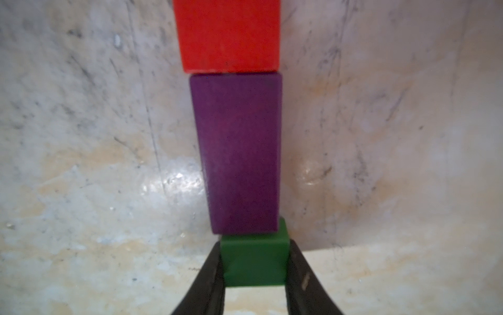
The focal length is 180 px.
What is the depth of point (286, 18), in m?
0.063
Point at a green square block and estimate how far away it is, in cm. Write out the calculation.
Pixel: (254, 255)
Endpoints: (220, 253), (289, 251)
Size in pixels = √((289 - 220)² + (253 - 251)²) = 69 px
True size ≈ 3.1 cm
Depth = focal length × true size / size in pixels = 180 × 3.1 / 69 = 8.1 cm
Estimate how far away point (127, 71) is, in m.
0.067
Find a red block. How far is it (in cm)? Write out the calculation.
Pixel: (236, 50)
Endpoints: (178, 36), (279, 36)
Size in pixels = 279 - 178 = 101 px
True size ≈ 2.9 cm
Depth = focal length × true size / size in pixels = 180 × 2.9 / 101 = 5.2 cm
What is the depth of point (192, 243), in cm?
9.8
